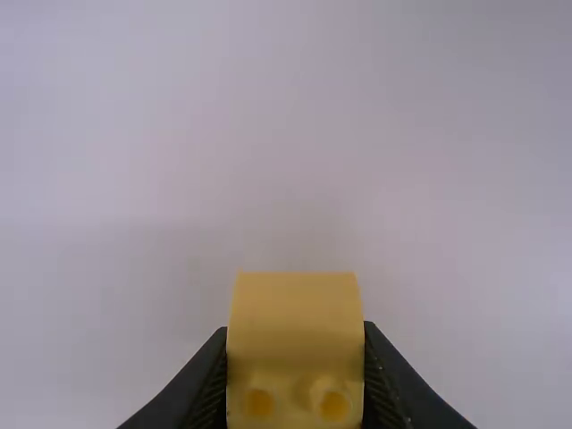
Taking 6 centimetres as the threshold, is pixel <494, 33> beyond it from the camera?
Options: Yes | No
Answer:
Yes
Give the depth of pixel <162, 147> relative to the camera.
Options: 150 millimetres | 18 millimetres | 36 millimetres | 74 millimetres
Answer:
150 millimetres
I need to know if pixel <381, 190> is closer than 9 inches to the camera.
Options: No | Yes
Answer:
Yes
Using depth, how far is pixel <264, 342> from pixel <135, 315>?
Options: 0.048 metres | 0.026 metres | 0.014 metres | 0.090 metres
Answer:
0.090 metres
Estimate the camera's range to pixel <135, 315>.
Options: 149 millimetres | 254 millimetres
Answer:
149 millimetres
